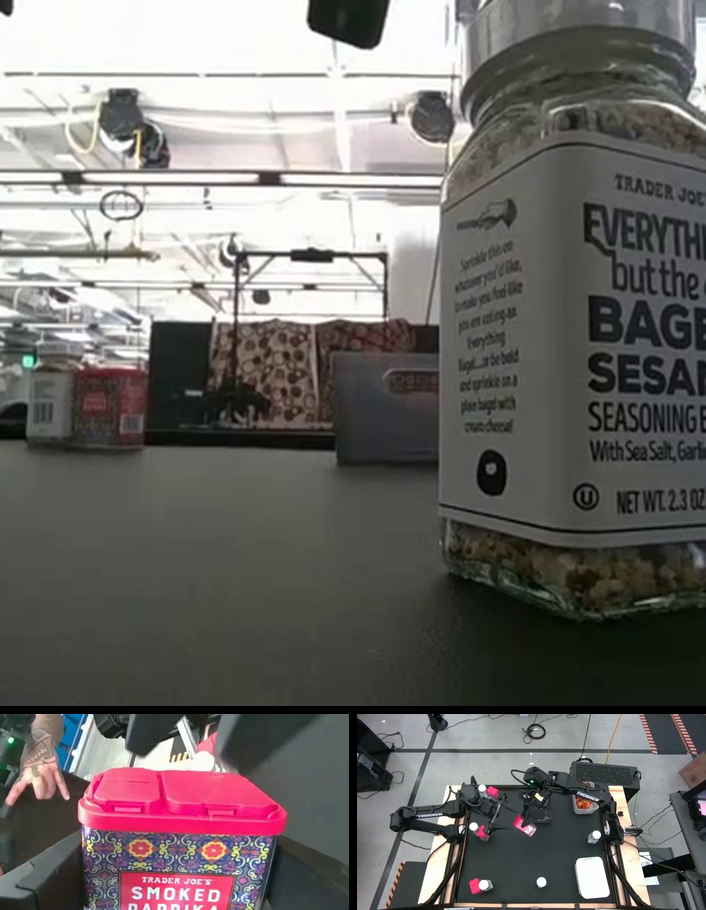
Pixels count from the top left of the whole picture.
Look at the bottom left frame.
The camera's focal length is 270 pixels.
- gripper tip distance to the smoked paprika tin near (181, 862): 3 cm
